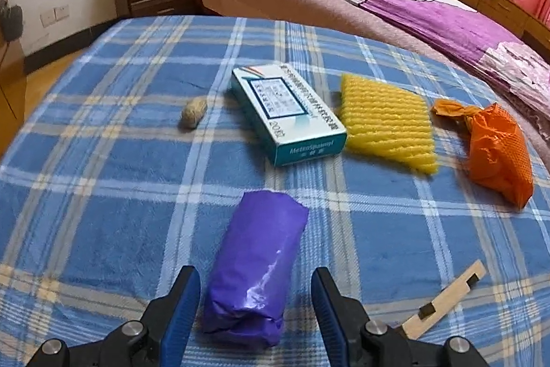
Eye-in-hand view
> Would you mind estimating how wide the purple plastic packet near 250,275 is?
~3.2 cm
